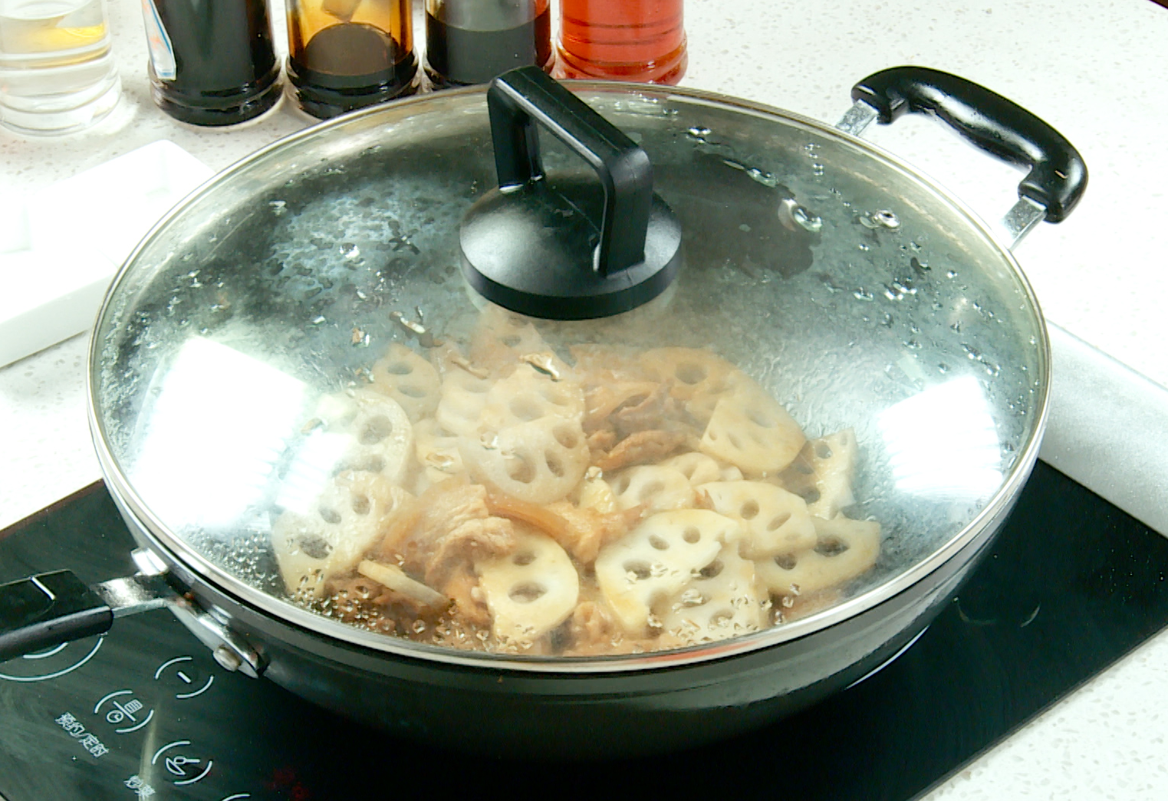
What distance separates the black pan handle at pixel (985, 129) from the camera? [inches]
Approx. 29.6 inches
I want to know how far the glass lid at pixel (567, 428) is from the camera. [inches]
Approx. 24.3 inches
Estimate how far from the lens the surface at (337, 269) is. [inches]
Approx. 25.9 inches
how about the food in pan, is it farther than 10 inches from the camera
Return a boolean.
True
Estimate how far from the lens the stainless steel lid rim at pixel (558, 664) is. [inches]
Approx. 21.6 inches
Find the distance between the black lid knob and the camera. [inches]
Approx. 24.9 inches
Could you tell me how far apart the black pan handle at pixel (985, 129) and the black lid knob at pixel (569, 214) really are? [inches]
Approx. 8.2 inches
depth of the surface at (495, 559)
[inches]
Approx. 23.3 inches
